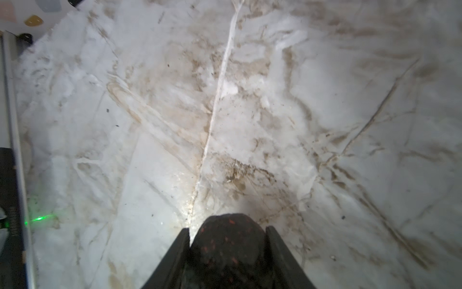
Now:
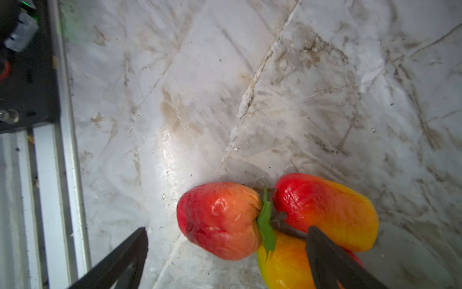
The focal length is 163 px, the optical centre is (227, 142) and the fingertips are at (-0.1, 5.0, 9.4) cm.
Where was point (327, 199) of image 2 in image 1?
out of view
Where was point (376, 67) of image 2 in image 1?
[309, 177]
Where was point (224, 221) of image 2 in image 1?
out of view
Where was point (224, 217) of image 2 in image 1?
out of view
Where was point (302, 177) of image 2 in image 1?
out of view
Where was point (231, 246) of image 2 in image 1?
out of view
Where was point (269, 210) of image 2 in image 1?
out of view
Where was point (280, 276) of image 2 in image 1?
out of view
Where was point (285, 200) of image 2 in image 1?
out of view
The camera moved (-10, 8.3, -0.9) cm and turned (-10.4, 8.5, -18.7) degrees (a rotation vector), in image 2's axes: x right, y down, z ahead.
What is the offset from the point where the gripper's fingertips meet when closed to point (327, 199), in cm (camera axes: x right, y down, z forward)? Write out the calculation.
Same point in image 1: out of view, so can't triangulate
Depth ≈ 11.6 cm
Right of the camera ≈ 7.1 cm
Down from the camera ≈ 3.8 cm
Offset = (right, down, depth) - fingertips = (7.1, 3.8, 11.6) - (-0.1, 5.0, 9.4) = (7.2, -1.2, 2.2) cm
Is that point where the fingertips would close? no
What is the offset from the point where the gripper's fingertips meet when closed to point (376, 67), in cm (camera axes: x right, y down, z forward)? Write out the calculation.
Same point in image 1: (309, 177)
Lens distortion: small
Without the rotation = (309, 177) rotated by (10.4, -8.5, 18.7) degrees = (269, 165)
Disparity in x = 269 - 376 = -107 px
Pixels from centre = 269 - 227 = 42 px
Depth = (focal length * move right - pixels from centre * move ahead) / disparity = (163 * (-10) - 42 * (-0.9)) / (-107) = (-1630 - (-37.8)) / (-107) = -1592.2 / (-107) = 14.9 cm
Right of the camera ≈ 13.7 cm
Down from the camera ≈ -6.4 cm
Offset = (right, down, depth) - fingertips = (13.7, -6.4, 14.9) - (-0.1, 5.0, 9.4) = (13.8, -11.4, 5.5) cm
Is that point where the fingertips would close? no
